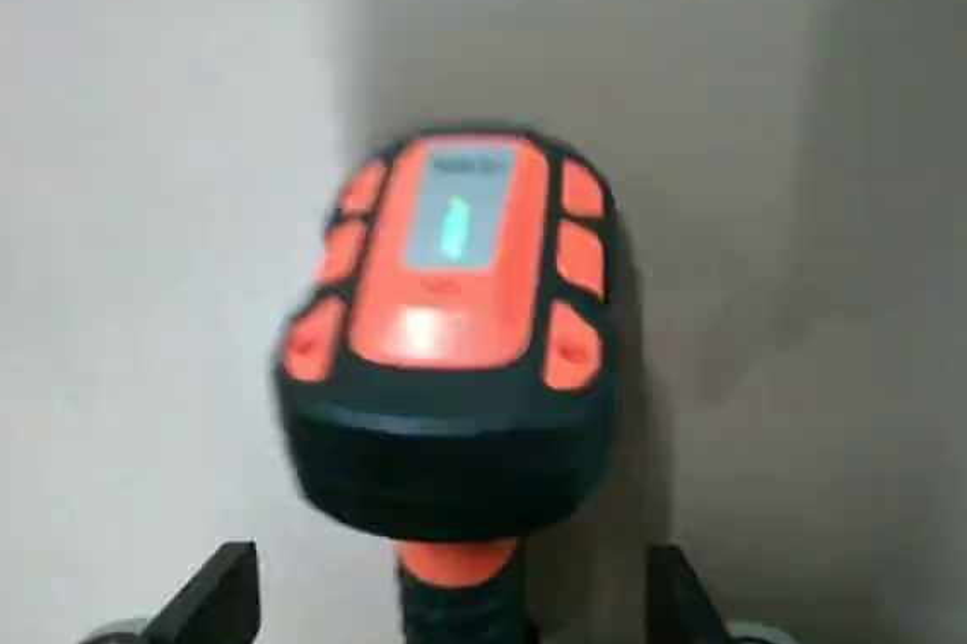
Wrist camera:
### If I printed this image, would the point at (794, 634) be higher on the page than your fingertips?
No.

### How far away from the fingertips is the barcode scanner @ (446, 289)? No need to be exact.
My estimate: 7 cm.

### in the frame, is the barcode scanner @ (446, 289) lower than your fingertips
No.

